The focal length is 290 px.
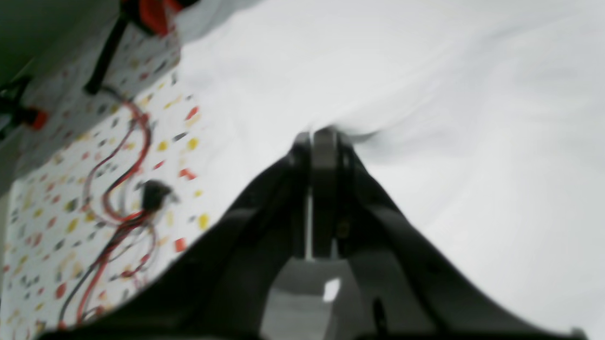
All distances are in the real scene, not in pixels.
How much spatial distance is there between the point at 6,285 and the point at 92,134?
171 mm

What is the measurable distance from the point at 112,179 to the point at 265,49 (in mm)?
182

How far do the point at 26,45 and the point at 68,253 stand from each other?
0.358 meters

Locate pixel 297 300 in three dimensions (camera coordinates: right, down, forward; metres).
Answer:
(-0.003, 0.072, 0.160)

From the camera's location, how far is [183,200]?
23.0cm

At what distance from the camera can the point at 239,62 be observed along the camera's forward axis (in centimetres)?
25.3

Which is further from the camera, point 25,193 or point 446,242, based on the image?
point 25,193

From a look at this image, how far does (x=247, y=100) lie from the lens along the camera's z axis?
0.768 feet

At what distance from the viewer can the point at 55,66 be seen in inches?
16.74

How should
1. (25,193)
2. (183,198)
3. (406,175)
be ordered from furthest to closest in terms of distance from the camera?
(25,193) > (183,198) > (406,175)

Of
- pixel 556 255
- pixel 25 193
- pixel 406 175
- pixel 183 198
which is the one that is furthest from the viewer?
pixel 25 193

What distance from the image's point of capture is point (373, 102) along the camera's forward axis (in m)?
0.180

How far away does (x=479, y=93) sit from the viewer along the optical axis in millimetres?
151

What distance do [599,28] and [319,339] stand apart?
0.675ft

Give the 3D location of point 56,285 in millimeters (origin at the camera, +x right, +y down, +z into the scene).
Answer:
(-216, 102, 268)

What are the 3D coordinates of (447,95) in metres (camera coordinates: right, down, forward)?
(0.081, -0.042, 0.159)

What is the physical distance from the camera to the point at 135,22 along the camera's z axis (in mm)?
330

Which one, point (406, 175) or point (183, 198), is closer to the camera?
point (406, 175)

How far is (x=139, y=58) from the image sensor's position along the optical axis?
331 millimetres

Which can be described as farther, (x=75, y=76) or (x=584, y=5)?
(x=75, y=76)

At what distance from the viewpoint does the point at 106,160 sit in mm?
294

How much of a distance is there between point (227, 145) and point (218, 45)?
10.8 centimetres

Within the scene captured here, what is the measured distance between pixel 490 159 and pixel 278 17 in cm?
20.0
